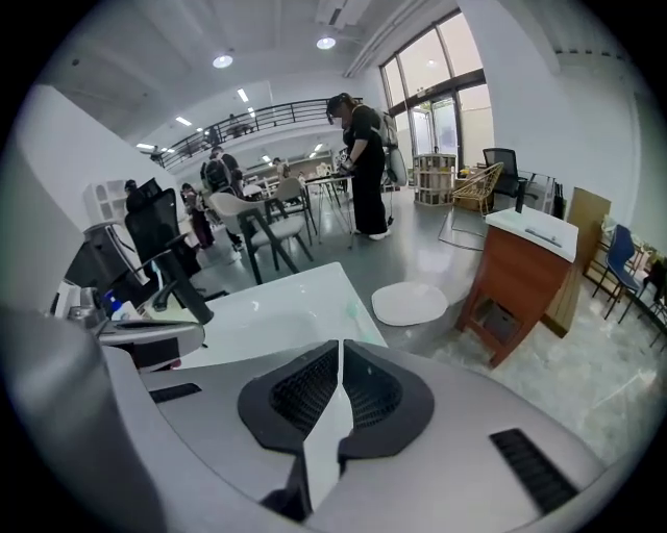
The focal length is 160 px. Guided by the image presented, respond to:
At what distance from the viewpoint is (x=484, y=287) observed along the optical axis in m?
0.63

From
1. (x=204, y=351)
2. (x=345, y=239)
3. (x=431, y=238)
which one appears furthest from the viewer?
(x=345, y=239)

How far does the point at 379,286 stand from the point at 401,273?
0.21m

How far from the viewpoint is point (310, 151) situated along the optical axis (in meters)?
4.62

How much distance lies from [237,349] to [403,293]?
851mm

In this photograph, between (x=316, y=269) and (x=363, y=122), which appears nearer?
(x=316, y=269)

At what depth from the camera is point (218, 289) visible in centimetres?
131.7

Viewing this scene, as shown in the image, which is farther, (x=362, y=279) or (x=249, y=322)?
(x=362, y=279)

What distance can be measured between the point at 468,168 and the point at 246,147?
6262 mm

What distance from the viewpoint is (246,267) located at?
1620 mm

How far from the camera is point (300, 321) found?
26.6 centimetres

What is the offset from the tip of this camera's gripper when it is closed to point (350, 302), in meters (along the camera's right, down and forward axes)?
(0.024, 0.013, 0.174)

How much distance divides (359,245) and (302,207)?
72.0 cm

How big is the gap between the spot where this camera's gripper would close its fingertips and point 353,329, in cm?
13.4

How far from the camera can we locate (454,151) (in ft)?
8.71

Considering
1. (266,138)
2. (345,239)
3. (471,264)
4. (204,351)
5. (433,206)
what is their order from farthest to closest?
(266,138), (433,206), (345,239), (471,264), (204,351)

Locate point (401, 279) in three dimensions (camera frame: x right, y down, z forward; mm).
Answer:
(404, 92, 1016)

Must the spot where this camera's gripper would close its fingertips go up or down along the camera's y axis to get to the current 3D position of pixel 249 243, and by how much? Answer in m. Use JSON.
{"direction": "up", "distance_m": 0.182}

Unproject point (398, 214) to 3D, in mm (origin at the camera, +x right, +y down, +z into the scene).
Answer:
(857, -763, 2227)

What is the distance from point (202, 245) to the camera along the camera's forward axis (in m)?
2.89

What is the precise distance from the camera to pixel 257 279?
0.95 metres

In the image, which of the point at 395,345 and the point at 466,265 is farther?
the point at 466,265

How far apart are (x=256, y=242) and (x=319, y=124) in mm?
5689

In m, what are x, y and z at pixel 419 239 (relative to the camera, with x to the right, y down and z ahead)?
(0.776, -0.258, 1.466)

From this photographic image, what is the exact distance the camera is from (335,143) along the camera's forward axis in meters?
4.61

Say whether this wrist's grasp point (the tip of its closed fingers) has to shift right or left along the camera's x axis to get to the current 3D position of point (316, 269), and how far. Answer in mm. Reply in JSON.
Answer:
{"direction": "left", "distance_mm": 54}

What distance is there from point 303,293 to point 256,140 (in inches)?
242.17
